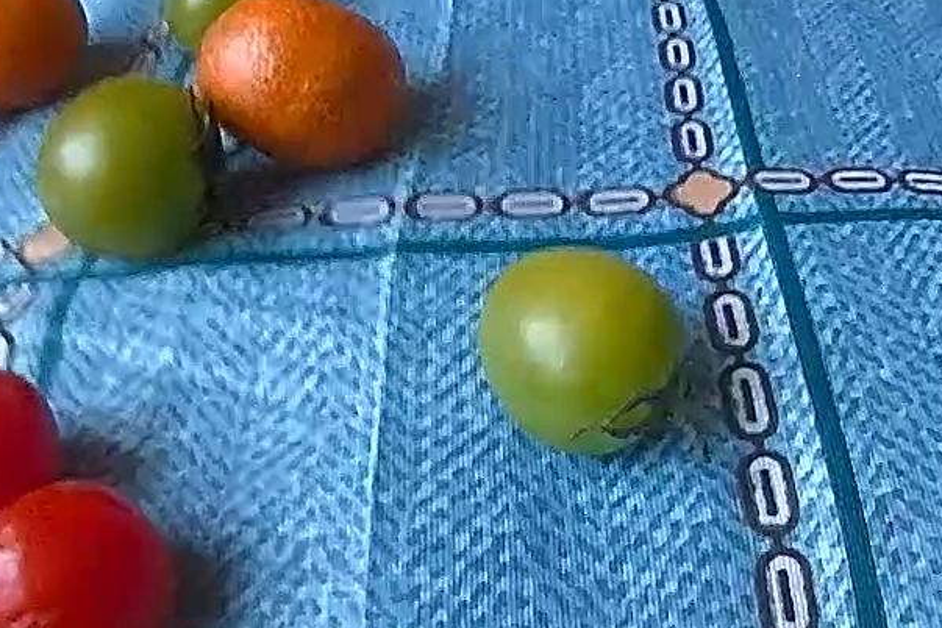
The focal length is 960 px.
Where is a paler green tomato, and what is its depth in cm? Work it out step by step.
Location: (580, 350)
Endpoints: (476, 329), (680, 370)
Size in the image = sqrt((680 - 476)**2 + (370 - 329)**2) = 208 px
Physical size ~ 2.8 cm
Depth = focal length * physical size / size in the image = 960 * 2.8 / 208 = 12.9 cm
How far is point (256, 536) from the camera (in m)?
0.132
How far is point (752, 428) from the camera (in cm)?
13.9
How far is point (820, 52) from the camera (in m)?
0.198
